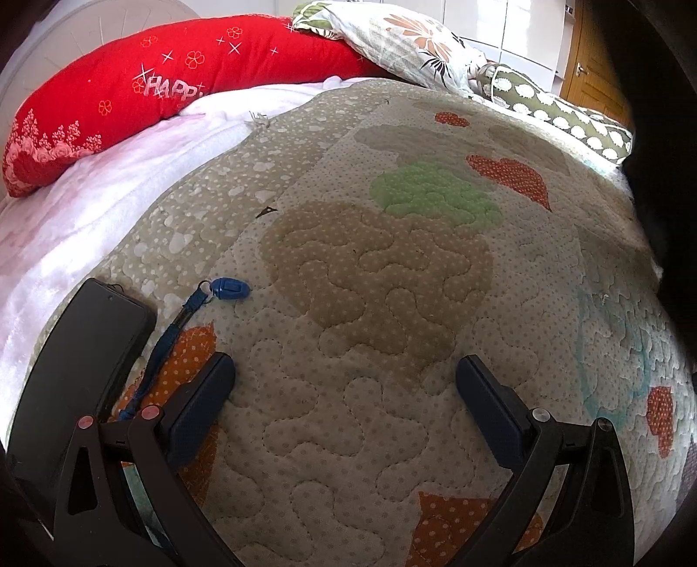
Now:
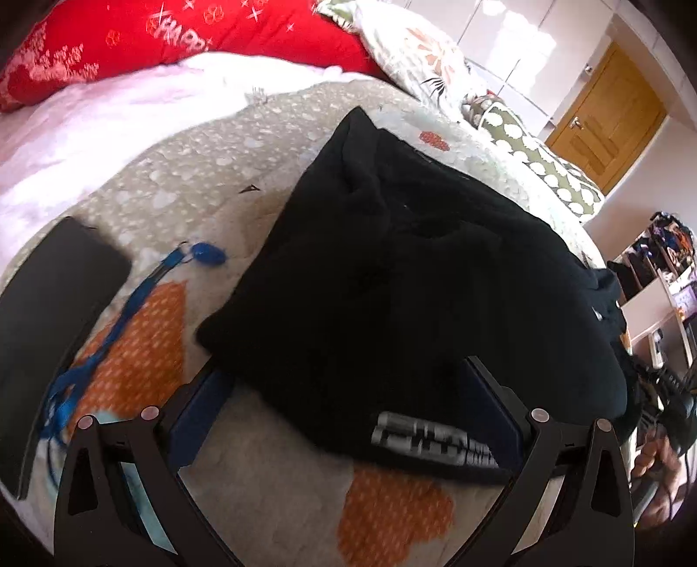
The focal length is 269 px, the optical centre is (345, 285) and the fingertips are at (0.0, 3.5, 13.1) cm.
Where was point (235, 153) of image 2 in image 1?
[247, 180]
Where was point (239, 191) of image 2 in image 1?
[255, 216]
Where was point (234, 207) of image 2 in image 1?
[252, 234]
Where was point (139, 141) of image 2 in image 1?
[150, 195]
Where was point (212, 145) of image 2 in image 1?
[222, 179]
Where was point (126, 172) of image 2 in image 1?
[141, 224]
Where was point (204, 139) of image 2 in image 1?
[213, 175]
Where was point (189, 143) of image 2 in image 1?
[199, 182]
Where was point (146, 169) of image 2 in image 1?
[160, 217]
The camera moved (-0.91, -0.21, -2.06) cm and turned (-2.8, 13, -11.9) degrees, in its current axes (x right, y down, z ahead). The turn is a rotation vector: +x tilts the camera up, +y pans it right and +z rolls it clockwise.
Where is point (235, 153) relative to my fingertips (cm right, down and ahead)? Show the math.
Same point in image 1: (247, 180)
Lens distortion: too large to triangulate
Depth by eye ≈ 18.4 cm
Right of the camera ≈ -8.7 cm
Down from the camera ≈ -10.5 cm
Offset = (right, down, depth) - fingertips = (-8.7, -10.5, 18.4) - (0.0, 3.5, 13.1) = (-8.7, -14.0, 5.3) cm
Is that point where the fingertips would close? no
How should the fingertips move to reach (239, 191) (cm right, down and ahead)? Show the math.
Same point in image 1: (255, 216)
Lens distortion: too large to triangulate
Depth by eye ≈ 16.3 cm
Right of the camera ≈ -7.1 cm
Down from the camera ≈ -6.3 cm
Offset = (right, down, depth) - fingertips = (-7.1, -6.3, 16.3) - (0.0, 3.5, 13.1) = (-7.1, -9.8, 3.2) cm
Is that point where the fingertips would close? no
